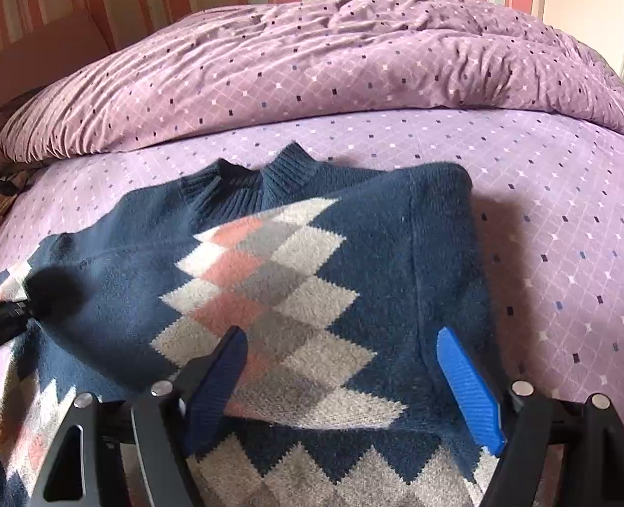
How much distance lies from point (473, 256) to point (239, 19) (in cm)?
60.4

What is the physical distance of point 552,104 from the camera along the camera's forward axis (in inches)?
14.01

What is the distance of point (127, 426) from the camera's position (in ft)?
0.203

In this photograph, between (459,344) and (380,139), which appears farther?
(380,139)

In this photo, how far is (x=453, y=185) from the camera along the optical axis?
210mm

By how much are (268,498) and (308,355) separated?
98 millimetres

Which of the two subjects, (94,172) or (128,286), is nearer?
(128,286)

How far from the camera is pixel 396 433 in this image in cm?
15.2

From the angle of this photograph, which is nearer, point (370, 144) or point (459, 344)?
point (459, 344)

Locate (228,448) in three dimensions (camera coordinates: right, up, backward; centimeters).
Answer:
(-5.5, -12.1, -15.6)

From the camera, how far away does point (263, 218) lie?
0.250 m

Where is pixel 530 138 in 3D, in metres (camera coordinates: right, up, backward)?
(0.316, 0.169, -0.333)

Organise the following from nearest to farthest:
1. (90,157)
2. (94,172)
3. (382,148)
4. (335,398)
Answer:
(335,398) < (382,148) < (94,172) < (90,157)

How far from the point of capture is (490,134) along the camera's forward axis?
0.346 meters

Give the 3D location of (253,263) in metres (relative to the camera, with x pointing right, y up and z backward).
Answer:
(-0.044, -0.007, -0.224)

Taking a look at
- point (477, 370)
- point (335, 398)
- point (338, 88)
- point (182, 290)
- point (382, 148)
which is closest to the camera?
point (477, 370)

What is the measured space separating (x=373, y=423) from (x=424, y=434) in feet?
0.141

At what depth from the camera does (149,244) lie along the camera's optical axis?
0.919 feet

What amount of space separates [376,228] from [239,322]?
4.51 inches

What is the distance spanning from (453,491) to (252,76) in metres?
0.513

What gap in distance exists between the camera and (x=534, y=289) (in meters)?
0.202

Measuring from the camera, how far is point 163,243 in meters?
0.277

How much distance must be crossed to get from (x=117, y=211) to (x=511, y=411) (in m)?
0.401
